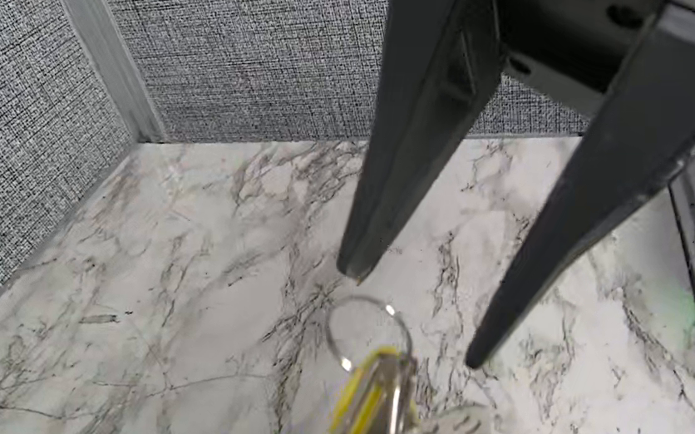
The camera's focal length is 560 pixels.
Operator: nearer the camera? pixel x=76, y=43 or pixel x=187, y=305
A: pixel x=76, y=43
B: pixel x=187, y=305
Robot: B
Operator: What distance is pixel x=347, y=101 from the camera at?
A: 8.0 cm
B: 17.0 cm
C: 77.2 cm
D: 36.2 cm
Robot: C
Operator: Find the depth of pixel x=226, y=418.
A: 47.7 cm
B: 30.7 cm
Robot: A
